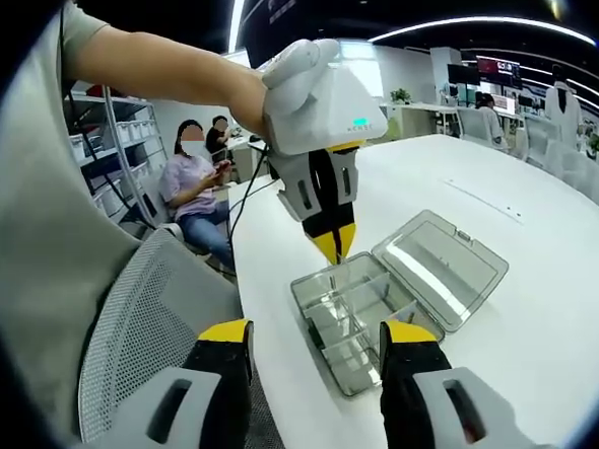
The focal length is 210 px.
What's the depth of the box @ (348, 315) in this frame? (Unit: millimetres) 257
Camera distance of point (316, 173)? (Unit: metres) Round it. 0.20
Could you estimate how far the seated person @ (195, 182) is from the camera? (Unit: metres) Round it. 1.26
